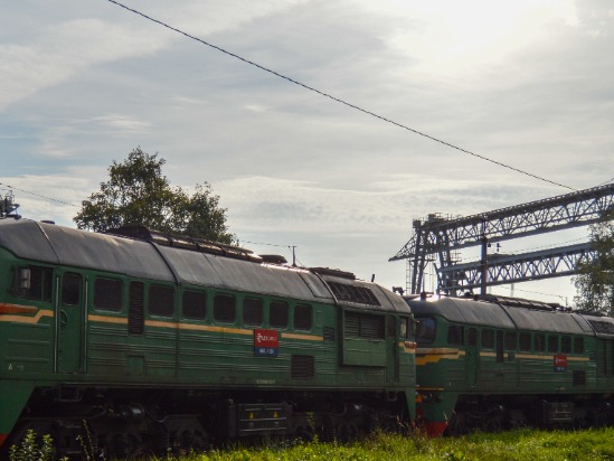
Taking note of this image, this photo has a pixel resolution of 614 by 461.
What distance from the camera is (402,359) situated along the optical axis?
23.4m

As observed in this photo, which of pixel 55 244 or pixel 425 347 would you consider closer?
pixel 55 244

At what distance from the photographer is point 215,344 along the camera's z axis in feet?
57.4

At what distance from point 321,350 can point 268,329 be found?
1.96 m

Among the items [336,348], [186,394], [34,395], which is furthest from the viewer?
[336,348]

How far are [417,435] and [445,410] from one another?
15.6 feet

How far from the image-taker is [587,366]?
31916 mm

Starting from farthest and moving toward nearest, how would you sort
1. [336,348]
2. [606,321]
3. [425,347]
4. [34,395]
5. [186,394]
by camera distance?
[606,321]
[425,347]
[336,348]
[186,394]
[34,395]

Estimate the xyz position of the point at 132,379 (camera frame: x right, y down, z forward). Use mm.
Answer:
(-2691, 2303, 15629)

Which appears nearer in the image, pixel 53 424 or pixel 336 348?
pixel 53 424

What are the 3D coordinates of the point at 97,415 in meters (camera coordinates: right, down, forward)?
(-3.18, 2.82, 15.39)

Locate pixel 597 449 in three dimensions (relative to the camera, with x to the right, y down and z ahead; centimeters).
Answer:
(534, 402, 1880)

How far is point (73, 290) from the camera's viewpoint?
14.8 meters

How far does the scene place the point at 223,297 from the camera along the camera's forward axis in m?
17.9

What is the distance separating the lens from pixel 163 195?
42.4 m

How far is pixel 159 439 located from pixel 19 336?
3.95 m

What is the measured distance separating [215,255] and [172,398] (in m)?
2.89

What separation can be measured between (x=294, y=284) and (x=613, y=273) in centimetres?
3747

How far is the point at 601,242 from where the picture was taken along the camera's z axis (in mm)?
56683

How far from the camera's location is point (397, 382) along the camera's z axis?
23.1 metres

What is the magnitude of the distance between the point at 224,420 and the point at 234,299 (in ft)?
7.08

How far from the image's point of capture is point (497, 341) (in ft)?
89.7

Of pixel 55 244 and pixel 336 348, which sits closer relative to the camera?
pixel 55 244
